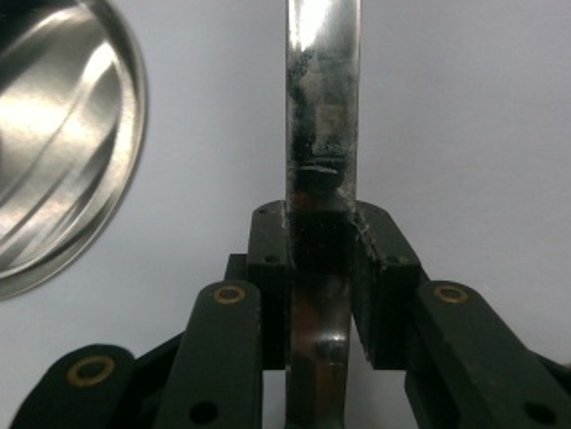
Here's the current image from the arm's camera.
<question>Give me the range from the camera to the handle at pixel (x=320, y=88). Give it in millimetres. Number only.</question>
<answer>77</answer>
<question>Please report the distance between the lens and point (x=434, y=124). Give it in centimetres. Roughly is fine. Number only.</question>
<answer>13</answer>
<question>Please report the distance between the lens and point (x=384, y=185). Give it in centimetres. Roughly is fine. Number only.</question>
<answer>13</answer>
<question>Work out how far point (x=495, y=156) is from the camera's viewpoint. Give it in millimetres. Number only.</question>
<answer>127</answer>
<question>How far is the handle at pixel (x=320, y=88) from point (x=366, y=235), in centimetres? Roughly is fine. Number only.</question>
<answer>3</answer>
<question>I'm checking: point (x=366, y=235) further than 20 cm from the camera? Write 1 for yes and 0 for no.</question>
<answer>0</answer>
